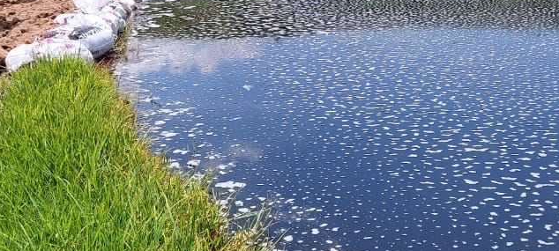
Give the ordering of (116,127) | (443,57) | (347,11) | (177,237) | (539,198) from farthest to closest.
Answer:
(347,11) → (443,57) → (116,127) → (539,198) → (177,237)

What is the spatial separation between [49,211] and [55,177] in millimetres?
356

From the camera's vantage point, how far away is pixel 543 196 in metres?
2.82

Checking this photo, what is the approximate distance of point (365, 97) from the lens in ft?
13.5

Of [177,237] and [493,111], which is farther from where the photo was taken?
[493,111]

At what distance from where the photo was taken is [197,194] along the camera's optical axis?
2774mm

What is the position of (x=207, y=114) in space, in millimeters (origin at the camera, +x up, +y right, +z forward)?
(55, -365, 3927)

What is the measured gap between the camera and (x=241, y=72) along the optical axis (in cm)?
473

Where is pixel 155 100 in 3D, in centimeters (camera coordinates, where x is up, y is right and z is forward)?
(14, -68, 423)

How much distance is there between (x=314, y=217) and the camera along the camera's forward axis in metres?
2.77

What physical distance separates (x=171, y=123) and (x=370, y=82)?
121 cm

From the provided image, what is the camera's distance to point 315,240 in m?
2.61

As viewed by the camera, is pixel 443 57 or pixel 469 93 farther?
pixel 443 57

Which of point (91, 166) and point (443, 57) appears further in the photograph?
point (443, 57)

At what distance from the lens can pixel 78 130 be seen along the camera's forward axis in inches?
126

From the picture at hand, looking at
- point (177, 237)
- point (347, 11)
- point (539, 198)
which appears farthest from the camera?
point (347, 11)

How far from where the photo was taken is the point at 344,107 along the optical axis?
3962mm

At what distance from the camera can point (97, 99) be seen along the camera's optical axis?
3.82m

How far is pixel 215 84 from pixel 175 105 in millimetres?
414

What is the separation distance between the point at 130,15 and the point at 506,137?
4.37m

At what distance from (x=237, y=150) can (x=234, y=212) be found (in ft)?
2.09

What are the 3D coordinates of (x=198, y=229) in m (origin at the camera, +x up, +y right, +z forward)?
(-0.35, -0.27, 2.60)

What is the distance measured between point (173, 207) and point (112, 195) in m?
0.21
